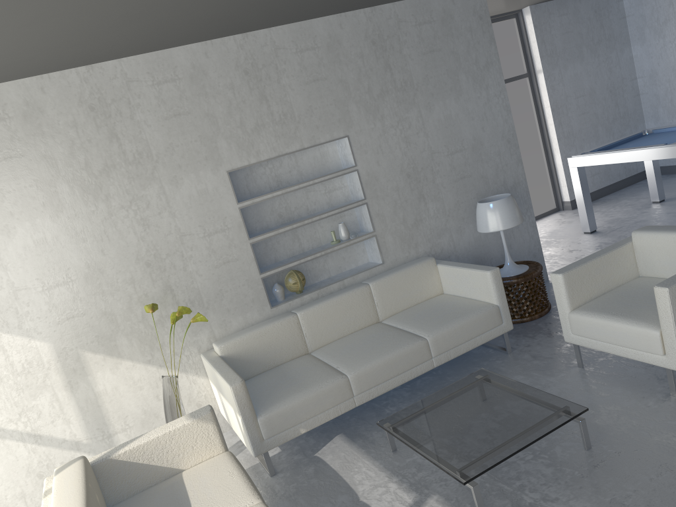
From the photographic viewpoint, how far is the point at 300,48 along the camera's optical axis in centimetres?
403

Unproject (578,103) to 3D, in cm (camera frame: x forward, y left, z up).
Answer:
(726, -299, 186)

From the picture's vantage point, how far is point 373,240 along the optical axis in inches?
174

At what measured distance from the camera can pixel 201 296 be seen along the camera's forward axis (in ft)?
12.7

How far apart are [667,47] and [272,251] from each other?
5918mm

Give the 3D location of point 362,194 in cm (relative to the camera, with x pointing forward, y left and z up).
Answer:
(431, -18, 43)

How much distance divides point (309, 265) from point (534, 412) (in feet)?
6.83

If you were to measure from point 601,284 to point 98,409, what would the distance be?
3.15 metres

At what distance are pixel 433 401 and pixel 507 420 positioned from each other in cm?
49

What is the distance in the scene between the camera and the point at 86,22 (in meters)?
2.69

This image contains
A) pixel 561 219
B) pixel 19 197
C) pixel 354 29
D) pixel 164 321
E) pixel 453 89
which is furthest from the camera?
pixel 561 219

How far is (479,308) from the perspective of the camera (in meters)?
3.81

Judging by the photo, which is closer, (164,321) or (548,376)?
(548,376)

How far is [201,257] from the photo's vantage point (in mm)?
3840

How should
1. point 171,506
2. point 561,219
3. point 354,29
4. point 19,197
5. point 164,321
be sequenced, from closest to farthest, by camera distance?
1. point 171,506
2. point 19,197
3. point 164,321
4. point 354,29
5. point 561,219

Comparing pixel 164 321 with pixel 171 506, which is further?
pixel 164 321

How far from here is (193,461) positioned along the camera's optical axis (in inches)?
113

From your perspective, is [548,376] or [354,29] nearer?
[548,376]

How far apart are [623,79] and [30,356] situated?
24.4 ft

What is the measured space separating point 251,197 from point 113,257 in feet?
3.41

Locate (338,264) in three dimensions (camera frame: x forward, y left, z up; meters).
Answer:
(4.49, 0.00, -0.08)

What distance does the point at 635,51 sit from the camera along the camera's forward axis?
24.8 ft

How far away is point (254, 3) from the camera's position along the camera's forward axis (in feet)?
10.5
